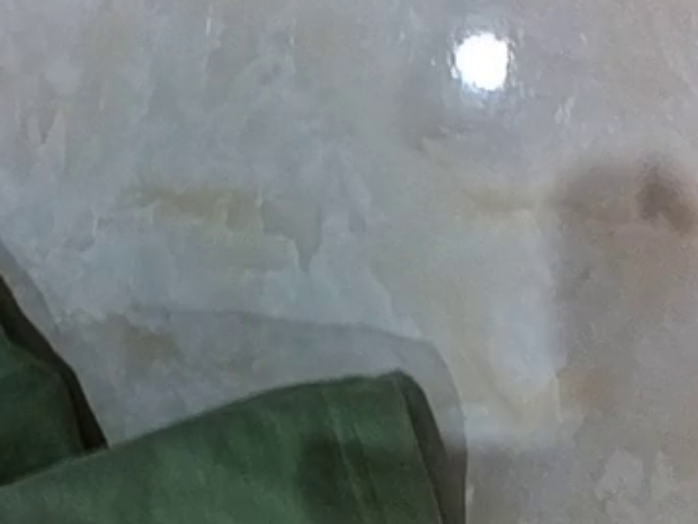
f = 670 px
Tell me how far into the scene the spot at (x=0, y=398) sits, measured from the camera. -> Maybe 0.223 meters.
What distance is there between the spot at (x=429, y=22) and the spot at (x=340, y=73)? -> Looks like 0.030 meters.
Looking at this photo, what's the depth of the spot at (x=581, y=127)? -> It's about 0.171 meters away.
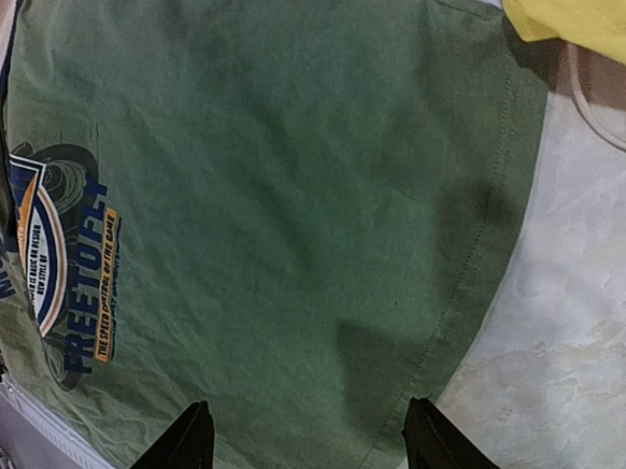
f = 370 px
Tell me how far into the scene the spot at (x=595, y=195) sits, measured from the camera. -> Maybe 0.149 meters.
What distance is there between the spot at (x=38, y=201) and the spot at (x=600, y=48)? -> Looks like 0.373 meters.
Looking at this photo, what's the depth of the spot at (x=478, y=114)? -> It's about 0.161 meters away.
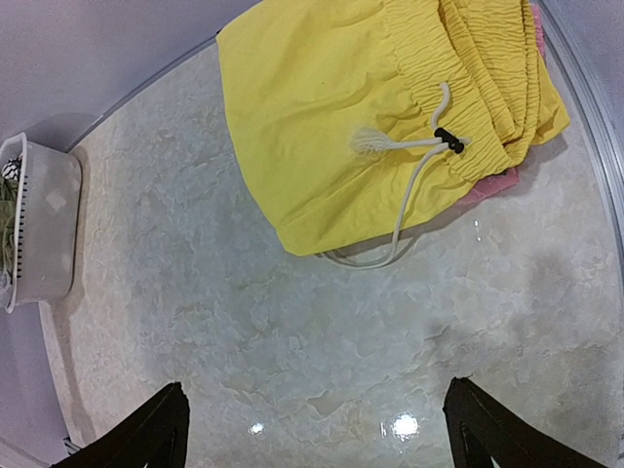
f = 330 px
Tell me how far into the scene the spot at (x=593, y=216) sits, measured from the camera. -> Maybe 0.241 meters.
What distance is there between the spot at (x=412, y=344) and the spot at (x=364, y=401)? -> Looks like 0.083 meters.
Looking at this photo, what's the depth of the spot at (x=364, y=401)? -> It's about 0.322 meters away.
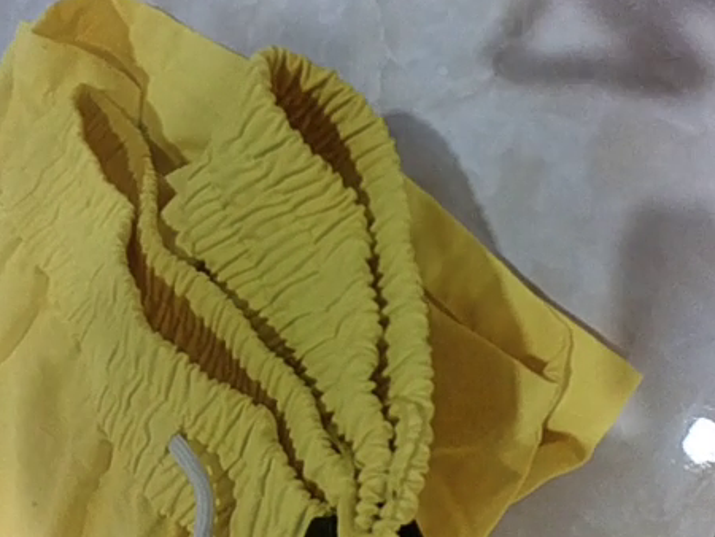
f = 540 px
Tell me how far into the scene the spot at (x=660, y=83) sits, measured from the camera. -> Maybe 0.148 meters.
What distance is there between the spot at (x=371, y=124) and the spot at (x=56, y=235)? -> Looks like 0.107 meters.
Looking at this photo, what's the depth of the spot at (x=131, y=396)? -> It's about 0.148 meters away.
